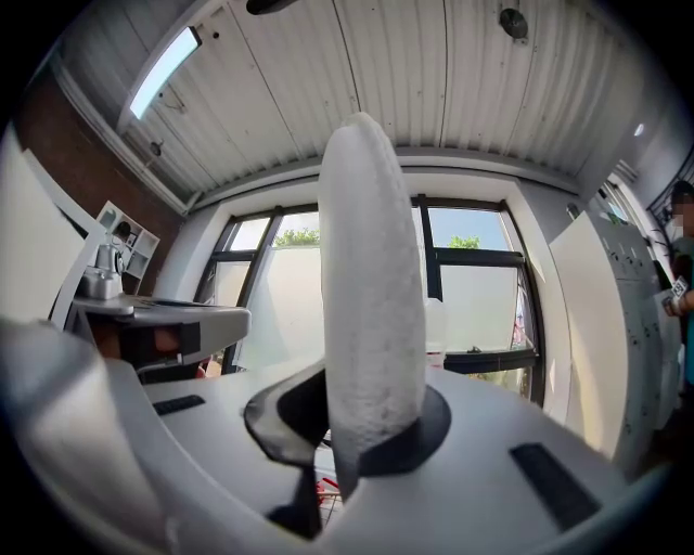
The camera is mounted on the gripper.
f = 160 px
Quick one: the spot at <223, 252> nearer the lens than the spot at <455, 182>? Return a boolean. false
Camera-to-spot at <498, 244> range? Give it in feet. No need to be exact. 4
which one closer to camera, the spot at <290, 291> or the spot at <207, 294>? spot at <290, 291>
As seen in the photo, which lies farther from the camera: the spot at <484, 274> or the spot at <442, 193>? spot at <442, 193>
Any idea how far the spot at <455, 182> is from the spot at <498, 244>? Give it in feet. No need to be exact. 2
